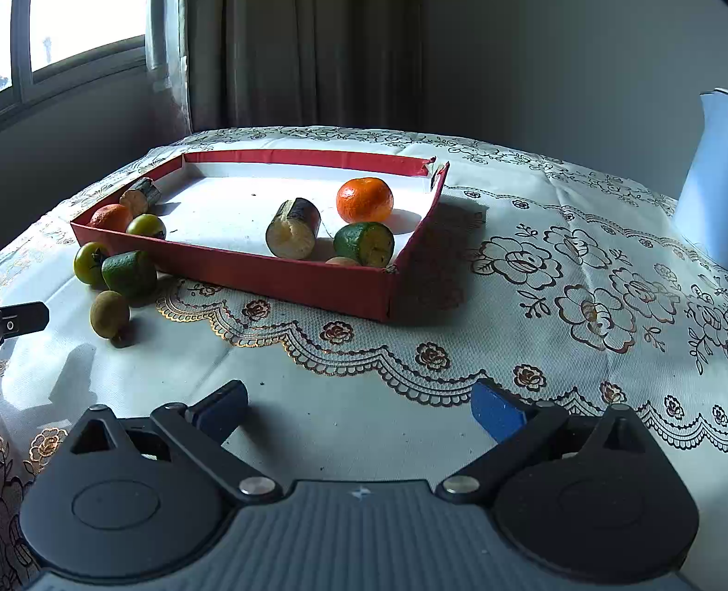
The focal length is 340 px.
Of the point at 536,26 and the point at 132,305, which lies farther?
the point at 536,26

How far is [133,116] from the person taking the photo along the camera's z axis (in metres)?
0.652

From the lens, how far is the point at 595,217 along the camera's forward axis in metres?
0.313

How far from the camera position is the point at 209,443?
0.068 m

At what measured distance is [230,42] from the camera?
577 millimetres

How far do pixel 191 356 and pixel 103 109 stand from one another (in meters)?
0.851

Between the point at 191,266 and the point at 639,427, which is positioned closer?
the point at 639,427

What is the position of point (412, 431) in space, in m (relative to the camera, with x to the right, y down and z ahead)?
(0.021, 0.058, 0.139)

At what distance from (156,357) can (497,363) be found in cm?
18.3

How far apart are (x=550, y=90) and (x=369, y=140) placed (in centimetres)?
77.1

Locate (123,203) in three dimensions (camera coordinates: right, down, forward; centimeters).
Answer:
(-24.3, -9.5, 28.3)

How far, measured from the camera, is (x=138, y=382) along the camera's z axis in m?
0.152

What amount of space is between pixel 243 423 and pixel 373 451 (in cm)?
5.8

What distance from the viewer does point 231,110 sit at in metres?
0.674

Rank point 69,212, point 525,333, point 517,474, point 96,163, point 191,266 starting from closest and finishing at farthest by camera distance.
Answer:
point 517,474 → point 525,333 → point 191,266 → point 69,212 → point 96,163

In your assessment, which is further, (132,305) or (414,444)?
(132,305)

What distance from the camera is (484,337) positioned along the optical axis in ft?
0.593

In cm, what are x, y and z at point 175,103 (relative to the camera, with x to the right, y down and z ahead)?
(-42.7, -44.2, 62.0)

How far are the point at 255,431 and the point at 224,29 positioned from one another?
2.710 feet

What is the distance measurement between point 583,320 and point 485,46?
110.4 centimetres

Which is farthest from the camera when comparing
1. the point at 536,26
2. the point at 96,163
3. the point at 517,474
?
the point at 536,26

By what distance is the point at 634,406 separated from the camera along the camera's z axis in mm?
137

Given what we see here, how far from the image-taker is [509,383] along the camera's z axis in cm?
15.6
